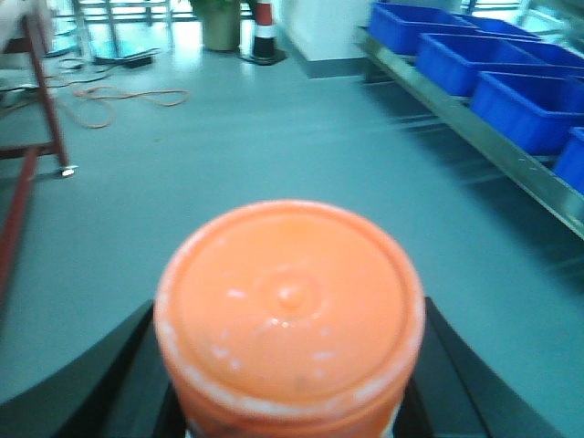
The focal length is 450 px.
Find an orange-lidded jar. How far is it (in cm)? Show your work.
Pixel: (289, 310)
Edges: (154, 318), (424, 318)
Size in pixels = 424 - 154 = 270 px
Actual size ≈ 5.3 cm
Depth = focal length * actual size / size in pixels = 450 * 5.3 / 270 = 8.8 cm
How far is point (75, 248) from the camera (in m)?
1.52
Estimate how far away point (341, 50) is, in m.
2.60
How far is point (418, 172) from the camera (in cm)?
203.4
